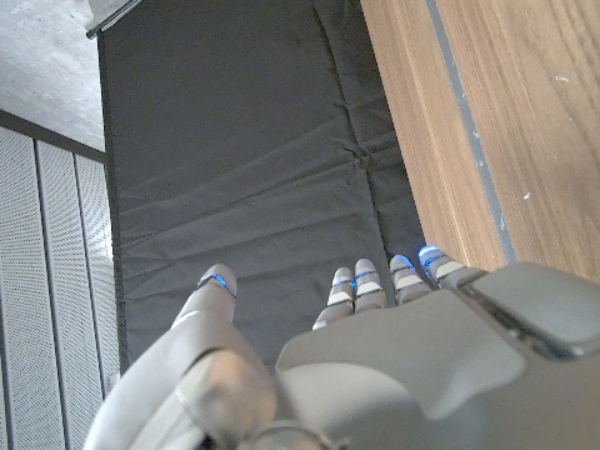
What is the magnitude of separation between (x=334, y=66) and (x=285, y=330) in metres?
0.577

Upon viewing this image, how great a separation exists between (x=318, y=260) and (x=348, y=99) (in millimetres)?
343

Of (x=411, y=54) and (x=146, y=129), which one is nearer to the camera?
(x=411, y=54)

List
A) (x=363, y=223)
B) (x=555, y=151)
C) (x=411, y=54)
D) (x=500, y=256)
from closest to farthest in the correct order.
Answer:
(x=555, y=151), (x=500, y=256), (x=411, y=54), (x=363, y=223)

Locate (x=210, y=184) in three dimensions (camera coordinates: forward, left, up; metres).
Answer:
(0.755, 0.244, 0.100)

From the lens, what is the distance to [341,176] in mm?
634

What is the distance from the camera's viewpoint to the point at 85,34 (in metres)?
1.046

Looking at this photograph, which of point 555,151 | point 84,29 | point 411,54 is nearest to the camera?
point 555,151

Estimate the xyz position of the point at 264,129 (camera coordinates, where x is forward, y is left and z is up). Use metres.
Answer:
(0.718, 0.092, 0.223)

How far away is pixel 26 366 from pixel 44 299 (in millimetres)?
259

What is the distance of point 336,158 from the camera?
641mm

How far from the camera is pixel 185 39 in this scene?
0.859 meters

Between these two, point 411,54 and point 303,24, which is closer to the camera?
point 411,54

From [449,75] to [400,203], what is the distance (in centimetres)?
33.7

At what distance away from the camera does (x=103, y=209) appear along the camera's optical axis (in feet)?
5.334

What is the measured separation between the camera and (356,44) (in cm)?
64.8

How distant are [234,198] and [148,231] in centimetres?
29.4

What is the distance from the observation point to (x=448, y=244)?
38.0cm

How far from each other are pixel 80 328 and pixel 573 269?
175.6 centimetres

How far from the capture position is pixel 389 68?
18.17 inches

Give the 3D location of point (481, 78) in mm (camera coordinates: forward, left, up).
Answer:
(217, -137, 102)

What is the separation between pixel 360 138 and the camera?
2.049ft

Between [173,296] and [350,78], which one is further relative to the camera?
[173,296]
